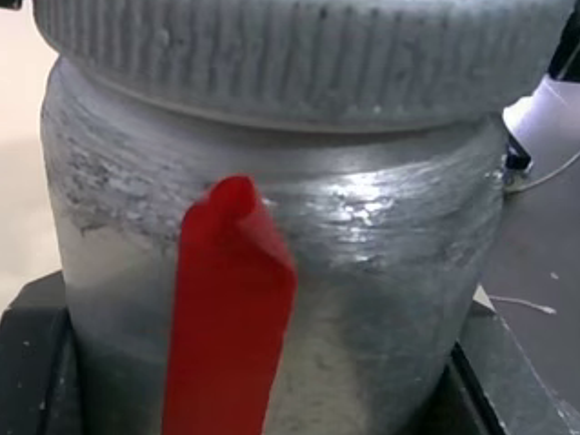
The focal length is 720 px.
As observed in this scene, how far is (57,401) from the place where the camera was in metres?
0.065

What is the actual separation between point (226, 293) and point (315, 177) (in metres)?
0.012

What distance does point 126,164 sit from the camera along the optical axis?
59 mm

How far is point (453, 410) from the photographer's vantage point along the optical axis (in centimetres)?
7.2

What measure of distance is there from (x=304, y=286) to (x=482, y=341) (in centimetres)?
2.6

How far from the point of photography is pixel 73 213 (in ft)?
0.208

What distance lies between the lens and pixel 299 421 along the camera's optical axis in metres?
0.066

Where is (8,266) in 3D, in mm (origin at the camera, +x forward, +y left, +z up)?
(341, 140, -24)

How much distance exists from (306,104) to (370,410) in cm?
3.1

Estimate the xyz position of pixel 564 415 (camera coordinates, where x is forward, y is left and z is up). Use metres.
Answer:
(0.069, -0.025, -0.018)

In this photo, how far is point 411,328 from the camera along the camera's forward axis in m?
0.065

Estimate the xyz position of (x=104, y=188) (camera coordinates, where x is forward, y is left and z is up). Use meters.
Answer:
(0.060, 0.016, 0.003)

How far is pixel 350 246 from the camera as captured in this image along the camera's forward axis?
0.195 ft

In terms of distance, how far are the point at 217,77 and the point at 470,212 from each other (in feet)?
0.084

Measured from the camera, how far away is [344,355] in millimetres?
64

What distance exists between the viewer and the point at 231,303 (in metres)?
0.059
